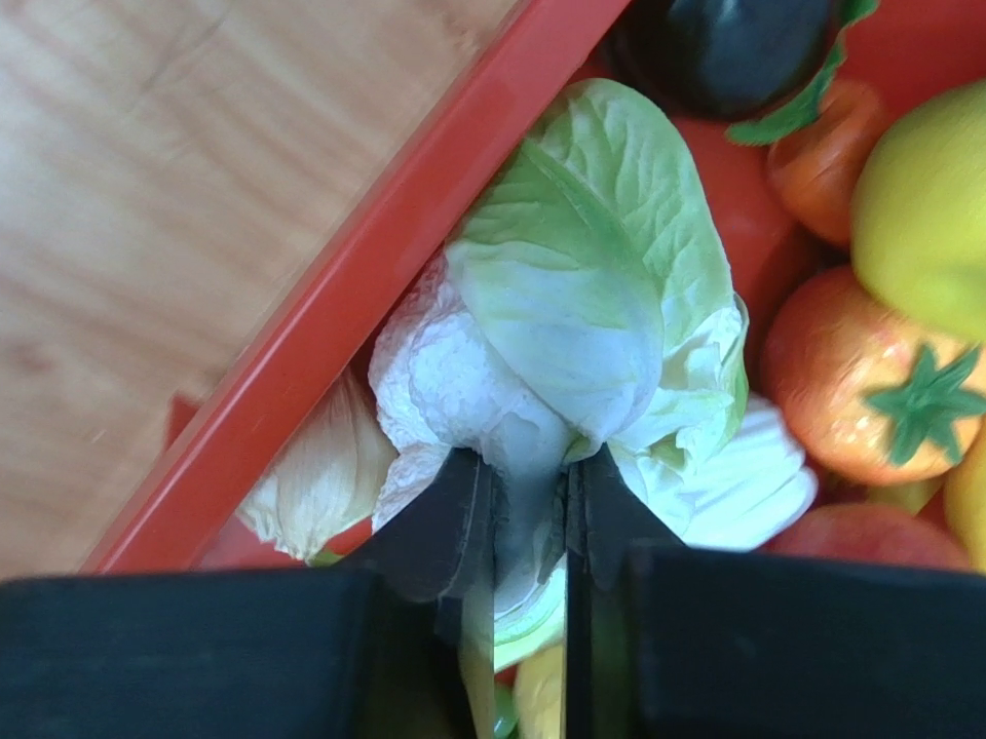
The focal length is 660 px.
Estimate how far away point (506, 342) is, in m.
0.12
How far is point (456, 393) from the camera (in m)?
0.13
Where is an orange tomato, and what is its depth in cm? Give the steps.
Pixel: (879, 386)
Endpoints: (770, 330), (971, 441)
Size in the image = √((971 − 770)² + (441 − 330)²) = 230 px
Actual size ≈ 7.8 cm
Depth = focal length × actual size ÷ size in the image = 660 × 7.8 ÷ 230 = 22.4 cm
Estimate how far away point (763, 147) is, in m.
0.23
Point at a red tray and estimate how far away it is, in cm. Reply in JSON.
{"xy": [930, 44], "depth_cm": 18.3}
